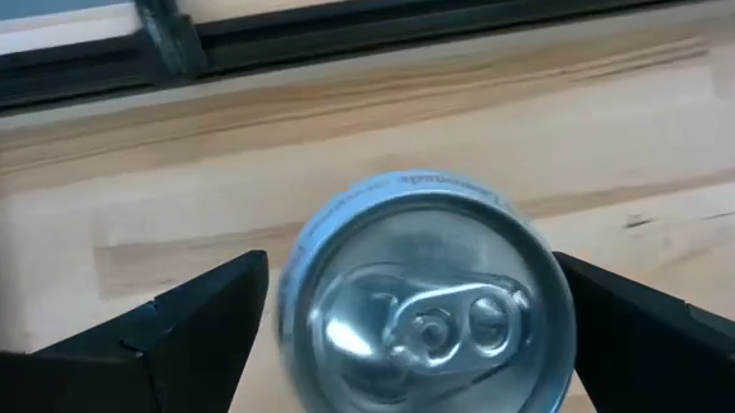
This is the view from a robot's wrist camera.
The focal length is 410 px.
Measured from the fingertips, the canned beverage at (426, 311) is 31 mm away.
